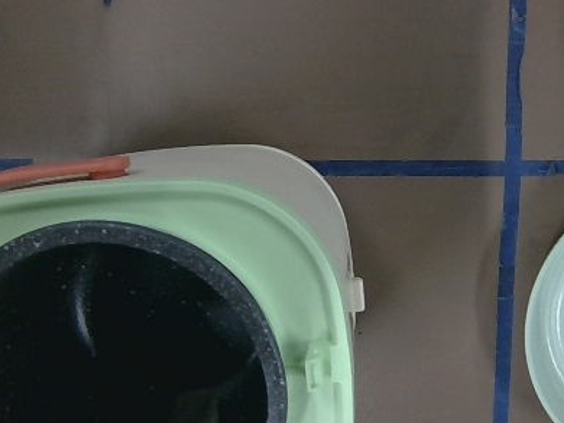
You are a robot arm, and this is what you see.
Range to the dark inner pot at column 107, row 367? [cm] 39.1 centimeters.
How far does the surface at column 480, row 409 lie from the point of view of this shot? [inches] 17.5 inches.
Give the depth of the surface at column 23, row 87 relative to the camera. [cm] 43.6 centimeters.
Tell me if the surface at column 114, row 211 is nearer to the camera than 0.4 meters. Yes.
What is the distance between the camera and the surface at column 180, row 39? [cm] 41.4 centimeters.
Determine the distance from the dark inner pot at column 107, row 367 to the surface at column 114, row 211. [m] 0.163 meters.
